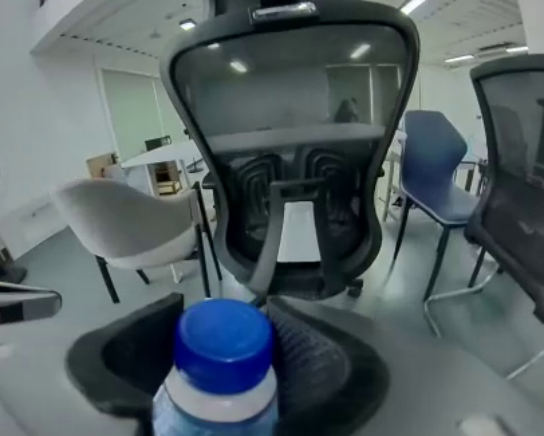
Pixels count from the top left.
the point at (341,19) depth from viewpoint: 23.9cm.
the point at (73,255) distance to camera: 126.1cm.
range offset the point at (276,62) behind the point at (292,356): 22.0cm.
closest between the point at (312,24) and the point at (141,338): The point at (141,338).
dist the point at (127,51) to the point at (73,255): 385.7cm.
depth to the point at (127,51): 244.0cm.
